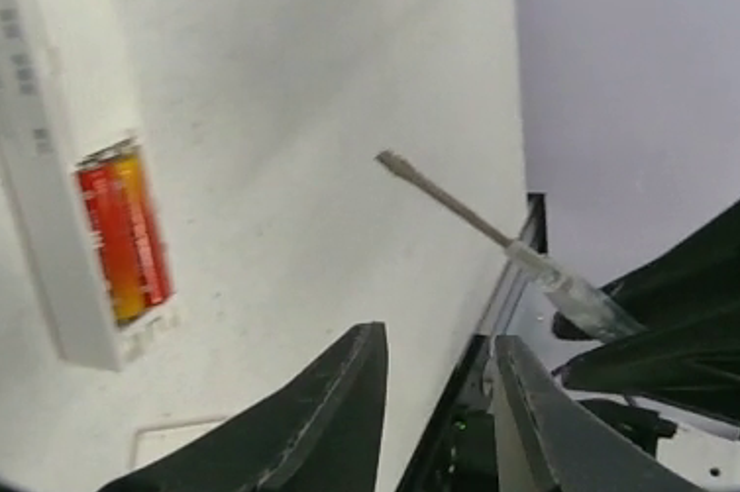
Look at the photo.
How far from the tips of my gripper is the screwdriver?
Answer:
85 millimeters
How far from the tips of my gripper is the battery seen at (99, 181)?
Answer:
104 millimeters
